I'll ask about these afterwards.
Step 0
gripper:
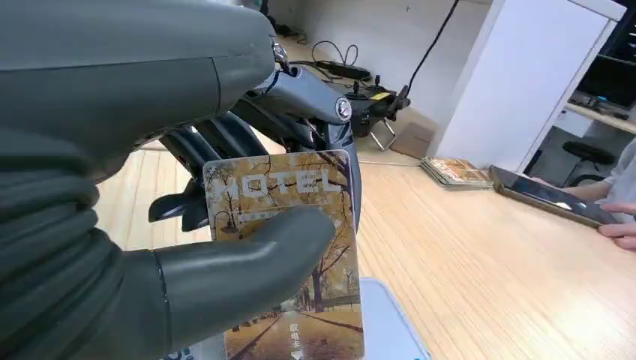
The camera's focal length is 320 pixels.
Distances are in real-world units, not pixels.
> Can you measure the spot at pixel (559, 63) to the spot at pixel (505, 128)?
roughly 108 mm
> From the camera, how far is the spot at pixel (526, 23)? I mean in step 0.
The spot at pixel (526, 23) sits about 388 mm away.
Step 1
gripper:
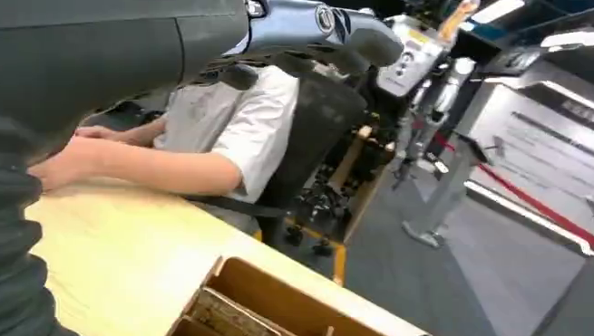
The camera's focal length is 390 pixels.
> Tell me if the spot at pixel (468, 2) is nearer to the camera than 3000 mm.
Yes
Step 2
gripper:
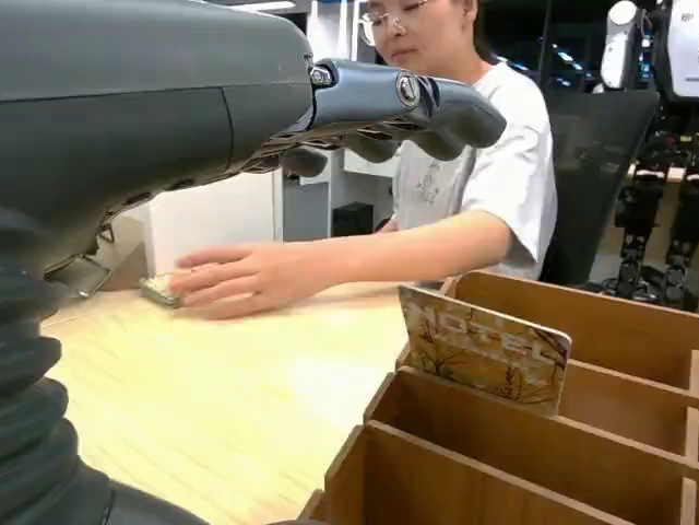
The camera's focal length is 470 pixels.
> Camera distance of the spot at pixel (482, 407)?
163 mm from the camera.
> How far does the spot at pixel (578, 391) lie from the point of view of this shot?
Maybe 165 mm.
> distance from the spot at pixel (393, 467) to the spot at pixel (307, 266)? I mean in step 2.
Roughly 328 mm.
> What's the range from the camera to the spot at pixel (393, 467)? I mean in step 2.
That's 162 mm.
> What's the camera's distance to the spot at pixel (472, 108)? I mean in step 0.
It's 426 mm away.
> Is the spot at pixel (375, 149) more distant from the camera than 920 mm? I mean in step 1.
Yes
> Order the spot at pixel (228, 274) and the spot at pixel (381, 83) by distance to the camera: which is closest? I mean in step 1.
The spot at pixel (228, 274) sits closer.
